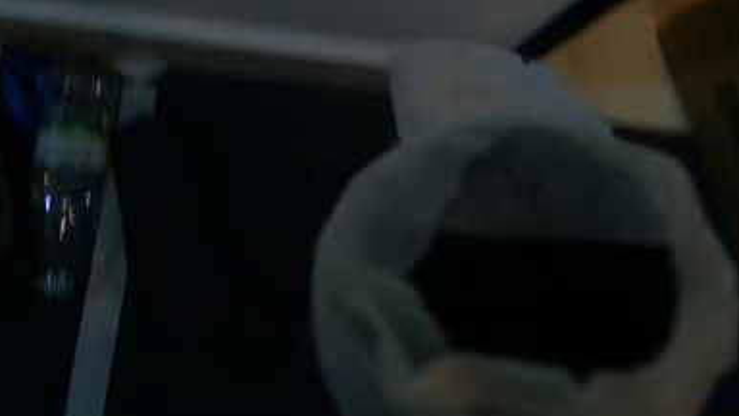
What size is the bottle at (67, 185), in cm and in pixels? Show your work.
Actual size ≈ 17.2 cm
Edges: (52, 298), (84, 69)
Apparent size = √((84 − 52)² + (298 − 69)²) = 231 px
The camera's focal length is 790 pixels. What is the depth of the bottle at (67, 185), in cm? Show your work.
Depth = focal length × actual size / apparent size = 790 × 17.2 / 231 = 58.8 cm
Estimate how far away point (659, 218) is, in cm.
9.1
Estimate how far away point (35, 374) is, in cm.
55.8
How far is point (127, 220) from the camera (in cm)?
59.1
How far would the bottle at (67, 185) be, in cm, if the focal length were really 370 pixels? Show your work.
Depth = focal length × actual size / apparent size = 370 × 17.2 / 231 = 27.5 cm
